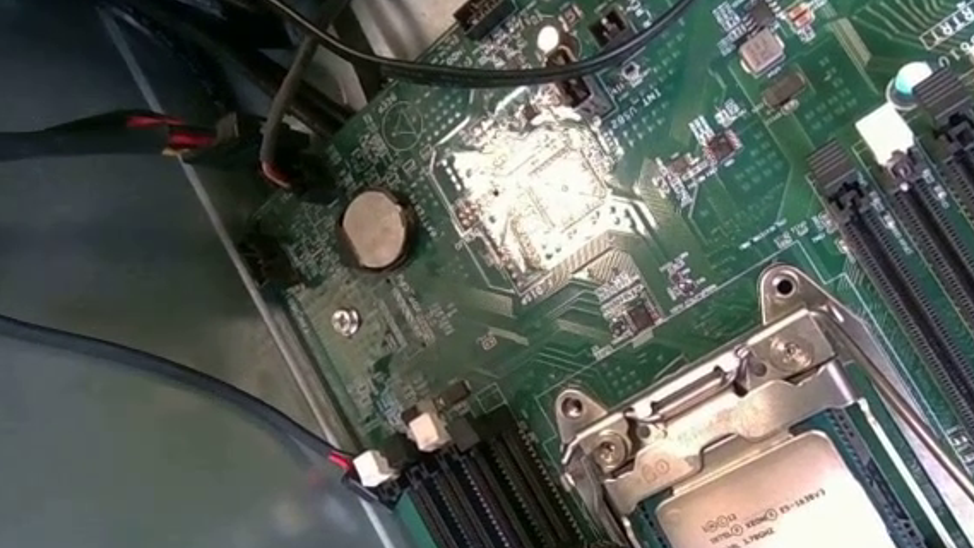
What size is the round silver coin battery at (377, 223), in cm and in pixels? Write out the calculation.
True size ≈ 2.1 cm
Opposite edges: (367, 270), (385, 188)
Apparent size = √((385 − 367)² + (270 − 188)²) = 84 px
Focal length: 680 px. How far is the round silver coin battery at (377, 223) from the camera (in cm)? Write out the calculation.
Distance = focal length × true size ÷ apparent size = 680 × 2.1 ÷ 84 = 17.0 cm
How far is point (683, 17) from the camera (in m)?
0.142
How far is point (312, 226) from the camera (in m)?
0.186
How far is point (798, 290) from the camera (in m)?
0.139
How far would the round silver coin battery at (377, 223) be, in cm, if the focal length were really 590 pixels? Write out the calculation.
Distance = focal length × true size ÷ apparent size = 590 × 2.1 ÷ 84 = 14.8 cm
